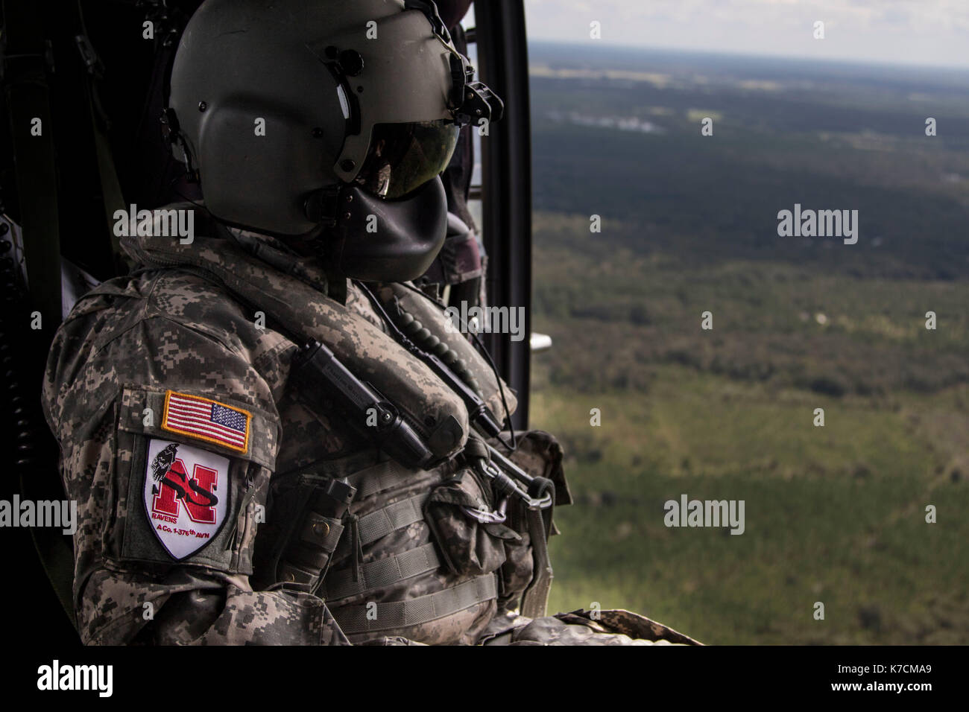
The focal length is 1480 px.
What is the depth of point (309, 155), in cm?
140.6
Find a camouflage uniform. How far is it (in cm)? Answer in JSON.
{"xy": [267, 470], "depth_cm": 134.3}
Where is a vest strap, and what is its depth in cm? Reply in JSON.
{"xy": [416, 606], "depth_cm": 143.8}
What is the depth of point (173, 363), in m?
1.326
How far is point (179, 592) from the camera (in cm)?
126.0
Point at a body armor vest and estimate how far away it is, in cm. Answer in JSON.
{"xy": [354, 485], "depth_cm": 142.3}
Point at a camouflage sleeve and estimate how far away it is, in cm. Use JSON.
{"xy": [168, 485], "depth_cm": 128.3}
